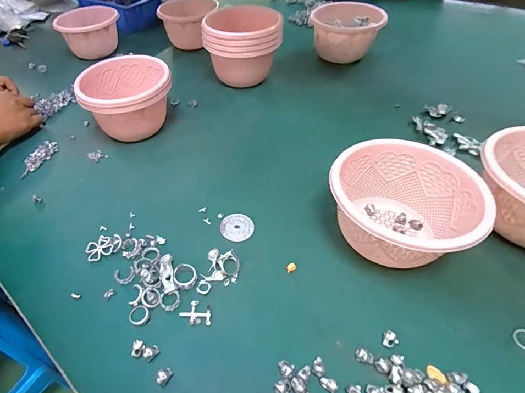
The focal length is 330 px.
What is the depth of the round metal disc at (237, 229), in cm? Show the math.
Opposite edges: (219, 227), (254, 227)
Actual size ≈ 4.6 cm
Size in the image = 254 - 219 = 35 px
Distance from the camera = focal length * actual size / size in the image = 330 * 4.6 / 35 = 43.4 cm
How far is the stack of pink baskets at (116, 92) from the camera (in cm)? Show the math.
Opposite edges: (73, 85), (171, 85)
Actual size ≈ 17.2 cm
Size in the image = 171 - 73 = 98 px
Distance from the camera = focal length * actual size / size in the image = 330 * 17.2 / 98 = 57.9 cm
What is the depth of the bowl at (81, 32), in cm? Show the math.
Opposite edges: (52, 27), (117, 27)
Actual size ≈ 16.4 cm
Size in the image = 117 - 52 = 65 px
Distance from the camera = focal length * actual size / size in the image = 330 * 16.4 / 65 = 83.3 cm
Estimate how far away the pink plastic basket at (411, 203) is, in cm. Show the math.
Opposite edges: (334, 200), (494, 200)
Actual size ≈ 18.4 cm
Size in the image = 494 - 334 = 160 px
Distance from the camera = focal length * actual size / size in the image = 330 * 18.4 / 160 = 37.9 cm
